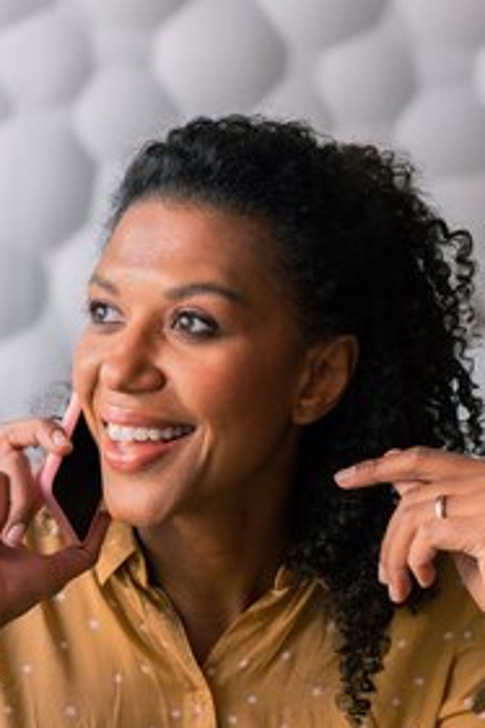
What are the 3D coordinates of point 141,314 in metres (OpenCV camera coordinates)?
(-0.09, -0.04, 1.67)

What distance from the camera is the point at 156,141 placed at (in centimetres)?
183

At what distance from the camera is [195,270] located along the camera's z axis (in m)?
1.69

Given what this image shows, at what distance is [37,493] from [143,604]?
143 mm

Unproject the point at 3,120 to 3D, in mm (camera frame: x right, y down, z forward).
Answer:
(-486, -496, 3917)

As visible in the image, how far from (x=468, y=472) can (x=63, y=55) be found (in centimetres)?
246

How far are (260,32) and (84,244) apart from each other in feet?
1.84

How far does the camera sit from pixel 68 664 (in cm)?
169

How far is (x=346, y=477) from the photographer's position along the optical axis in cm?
161

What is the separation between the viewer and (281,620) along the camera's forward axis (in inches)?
68.2

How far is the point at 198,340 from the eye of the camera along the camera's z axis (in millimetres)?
1676

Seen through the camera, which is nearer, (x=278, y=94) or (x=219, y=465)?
(x=219, y=465)

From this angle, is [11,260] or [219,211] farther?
[11,260]

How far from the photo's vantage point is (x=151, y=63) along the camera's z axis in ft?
12.9

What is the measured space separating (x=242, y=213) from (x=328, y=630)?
0.39 meters

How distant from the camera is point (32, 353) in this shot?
4.02m

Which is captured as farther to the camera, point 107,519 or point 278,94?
point 278,94

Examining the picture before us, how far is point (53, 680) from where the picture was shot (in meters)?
1.68

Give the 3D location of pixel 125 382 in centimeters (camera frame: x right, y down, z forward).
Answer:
(-10, 2, 162)

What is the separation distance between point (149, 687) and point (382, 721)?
215mm

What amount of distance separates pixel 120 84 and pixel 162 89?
9cm
